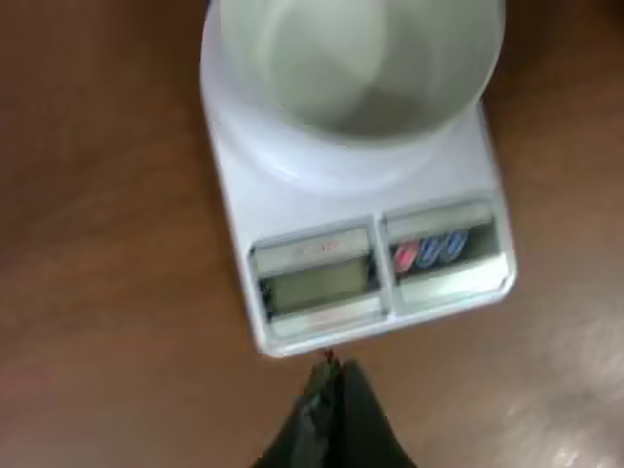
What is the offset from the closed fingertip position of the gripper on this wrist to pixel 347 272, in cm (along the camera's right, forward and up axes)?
(1.3, 13.9, 1.3)

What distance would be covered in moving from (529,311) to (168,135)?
24.5cm

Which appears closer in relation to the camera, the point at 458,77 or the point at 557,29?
the point at 458,77

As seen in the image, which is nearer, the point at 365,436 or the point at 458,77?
the point at 365,436

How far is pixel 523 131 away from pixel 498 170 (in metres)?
0.03

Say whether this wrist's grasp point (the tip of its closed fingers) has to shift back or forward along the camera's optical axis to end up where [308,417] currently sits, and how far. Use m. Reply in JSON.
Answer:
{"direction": "back", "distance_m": 0.028}

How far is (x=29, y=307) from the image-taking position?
24.5 cm

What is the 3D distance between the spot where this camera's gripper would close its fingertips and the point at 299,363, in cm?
15.8

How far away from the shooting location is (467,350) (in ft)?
0.83

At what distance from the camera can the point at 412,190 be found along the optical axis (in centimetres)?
23.4

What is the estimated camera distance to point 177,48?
0.853 feet

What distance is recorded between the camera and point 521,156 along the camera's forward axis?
0.862 feet

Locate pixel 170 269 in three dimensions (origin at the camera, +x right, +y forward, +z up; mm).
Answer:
(-80, 249, -20)

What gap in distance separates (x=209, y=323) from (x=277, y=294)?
0.153 ft

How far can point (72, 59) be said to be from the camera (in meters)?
0.26

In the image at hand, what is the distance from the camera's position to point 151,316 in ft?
0.81

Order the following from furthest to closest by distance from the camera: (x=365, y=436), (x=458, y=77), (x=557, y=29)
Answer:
1. (x=557, y=29)
2. (x=458, y=77)
3. (x=365, y=436)

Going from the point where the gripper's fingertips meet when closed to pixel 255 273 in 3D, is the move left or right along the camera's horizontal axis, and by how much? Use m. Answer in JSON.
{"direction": "left", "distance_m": 0.037}

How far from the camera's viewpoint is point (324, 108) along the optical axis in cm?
21.6

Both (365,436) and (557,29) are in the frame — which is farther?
(557,29)

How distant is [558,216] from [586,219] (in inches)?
0.80

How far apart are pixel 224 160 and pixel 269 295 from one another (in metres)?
0.08

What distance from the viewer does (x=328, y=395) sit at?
7.5cm

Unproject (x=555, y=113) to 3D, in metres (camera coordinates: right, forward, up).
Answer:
(0.162, 0.266, 0.080)

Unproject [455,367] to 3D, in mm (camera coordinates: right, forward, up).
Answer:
(88, 250, -81)

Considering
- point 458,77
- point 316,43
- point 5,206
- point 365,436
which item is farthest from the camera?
point 5,206

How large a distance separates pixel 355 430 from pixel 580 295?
256 millimetres
